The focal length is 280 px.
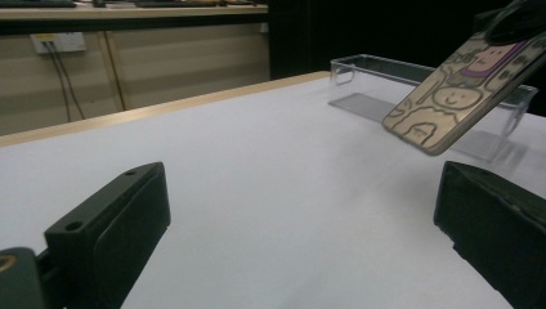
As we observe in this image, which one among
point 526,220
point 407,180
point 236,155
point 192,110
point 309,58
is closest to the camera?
point 526,220

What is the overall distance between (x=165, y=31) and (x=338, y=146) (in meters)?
1.373

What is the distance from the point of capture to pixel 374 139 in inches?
14.90

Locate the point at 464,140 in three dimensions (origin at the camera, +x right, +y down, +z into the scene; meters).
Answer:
(0.247, -0.018, 0.360)

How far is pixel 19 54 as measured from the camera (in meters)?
1.081

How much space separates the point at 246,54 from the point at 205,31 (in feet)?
1.051

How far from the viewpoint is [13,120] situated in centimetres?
114.6

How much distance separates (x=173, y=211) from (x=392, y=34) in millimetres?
1171

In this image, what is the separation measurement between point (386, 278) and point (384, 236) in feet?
0.135

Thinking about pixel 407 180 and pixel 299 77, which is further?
pixel 299 77

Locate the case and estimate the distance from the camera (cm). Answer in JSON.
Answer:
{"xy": [464, 90], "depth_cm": 21.8}

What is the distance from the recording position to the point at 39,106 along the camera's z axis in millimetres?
1182

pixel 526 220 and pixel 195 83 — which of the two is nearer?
pixel 526 220

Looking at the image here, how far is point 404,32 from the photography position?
1.072 metres

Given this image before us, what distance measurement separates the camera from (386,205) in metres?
0.264

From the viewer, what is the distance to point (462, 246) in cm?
7.9

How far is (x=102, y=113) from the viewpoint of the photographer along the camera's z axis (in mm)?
1368

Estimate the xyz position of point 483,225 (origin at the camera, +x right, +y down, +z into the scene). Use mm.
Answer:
(54, 18, 72)
